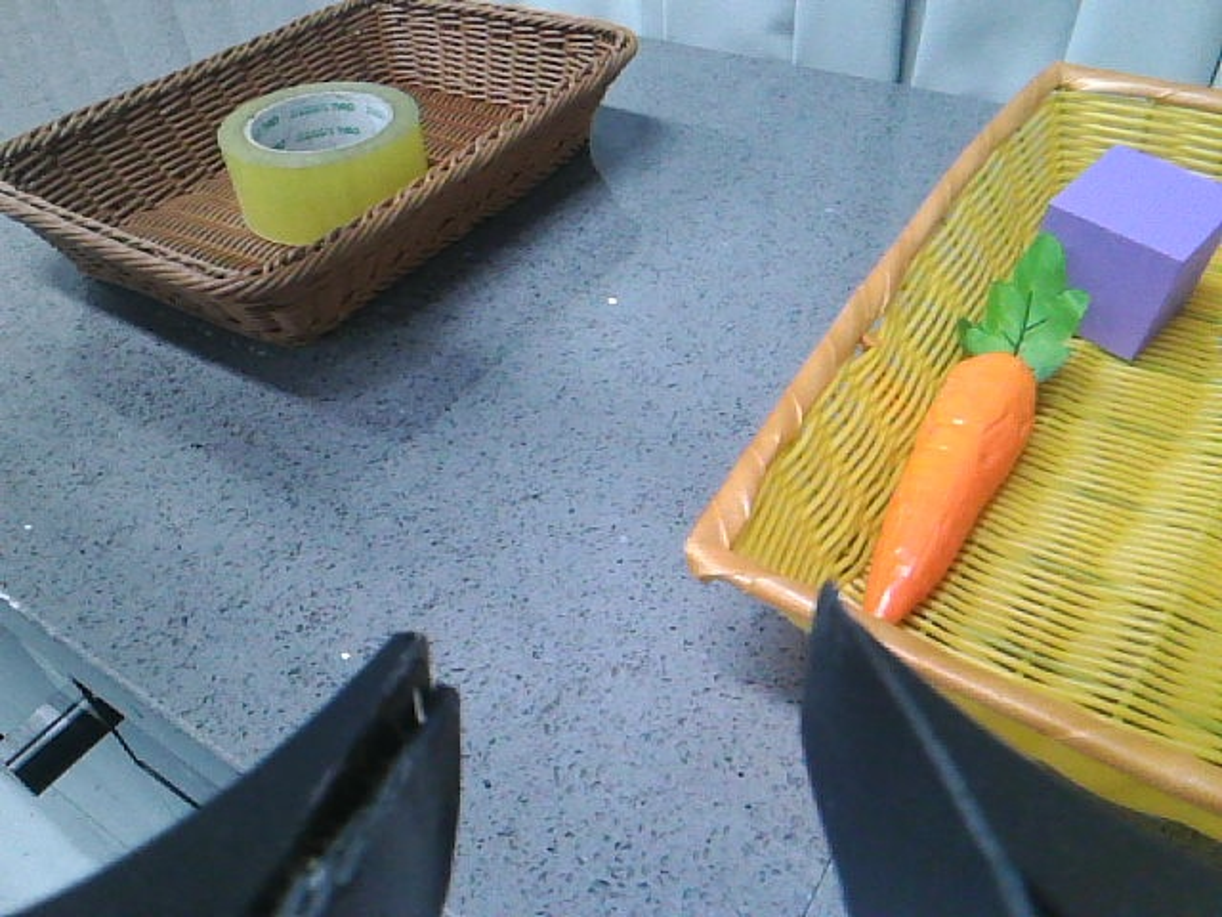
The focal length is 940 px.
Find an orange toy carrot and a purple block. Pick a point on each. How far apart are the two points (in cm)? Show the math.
Orange toy carrot: at (949, 480), depth: about 34.3 cm
Purple block: at (1131, 247), depth: about 39.5 cm
Difference in the image plane: about 13.3 cm
Depth difference = 39.5 - 34.3 = 5.2 cm
Total distance = sqrt(difference in the image plane^2 + depth difference^2) = sqrt(13.3^2 + 5.2^2) = 14.3 cm
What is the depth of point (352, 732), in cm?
8.7
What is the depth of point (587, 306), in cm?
50.0
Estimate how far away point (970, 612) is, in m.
0.333
